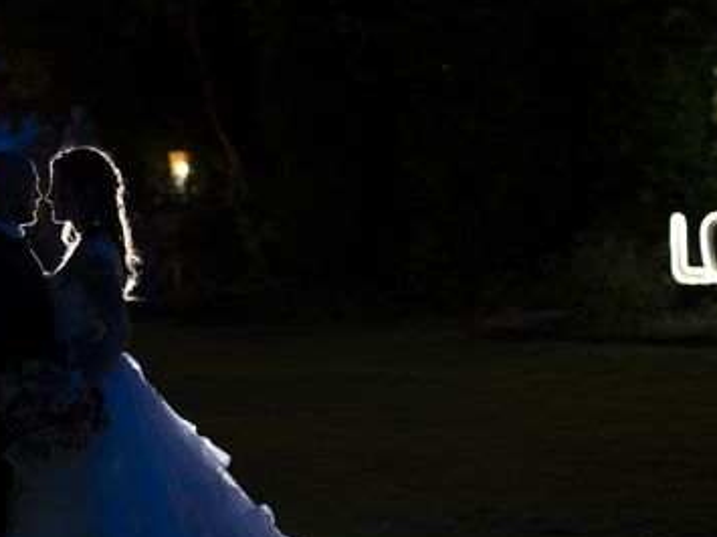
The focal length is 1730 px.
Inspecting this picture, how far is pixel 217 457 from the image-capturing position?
6.39m

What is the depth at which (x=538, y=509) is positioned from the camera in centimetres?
958

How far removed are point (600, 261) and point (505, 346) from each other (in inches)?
101

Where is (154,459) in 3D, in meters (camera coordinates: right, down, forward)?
(-0.73, 0.68, 6.14)

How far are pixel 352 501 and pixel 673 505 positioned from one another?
1814 mm

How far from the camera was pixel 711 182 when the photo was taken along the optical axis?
2276 cm

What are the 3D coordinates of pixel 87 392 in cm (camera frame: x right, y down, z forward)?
(-92, 42, 585)

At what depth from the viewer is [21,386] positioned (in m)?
5.83

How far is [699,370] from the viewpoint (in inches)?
682

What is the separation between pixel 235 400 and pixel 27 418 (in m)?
10.2

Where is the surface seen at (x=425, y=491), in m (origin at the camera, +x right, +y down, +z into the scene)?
(0.40, 1.33, 10.31)

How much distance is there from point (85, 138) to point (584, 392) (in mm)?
15769

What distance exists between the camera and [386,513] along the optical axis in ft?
31.2

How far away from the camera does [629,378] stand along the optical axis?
17028 mm

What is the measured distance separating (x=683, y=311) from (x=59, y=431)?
53.7 feet

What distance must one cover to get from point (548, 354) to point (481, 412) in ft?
16.8

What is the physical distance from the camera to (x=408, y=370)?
62.2ft

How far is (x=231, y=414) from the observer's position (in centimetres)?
1471
